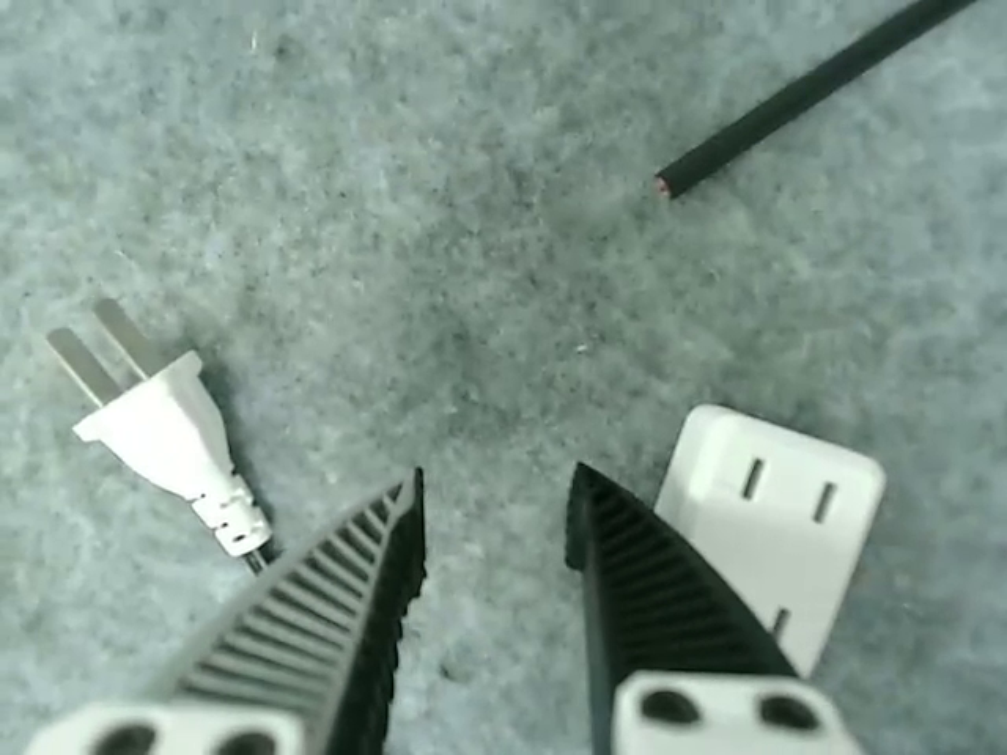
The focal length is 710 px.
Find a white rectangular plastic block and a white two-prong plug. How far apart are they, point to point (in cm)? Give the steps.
White rectangular plastic block: pixel (774, 502), depth ≈ 11.2 cm
White two-prong plug: pixel (162, 425), depth ≈ 11.8 cm
Offset in the image plane ≈ 9.9 cm
Depth offset = 11.8 − 11.2 = 0.6 cm
Straight-line distance = √(offset in the image plane² + depth offset²) = √(9.9² + 0.6²) = 9.9 cm
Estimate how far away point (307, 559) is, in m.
0.099
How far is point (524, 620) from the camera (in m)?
0.130
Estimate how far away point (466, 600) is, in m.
0.130
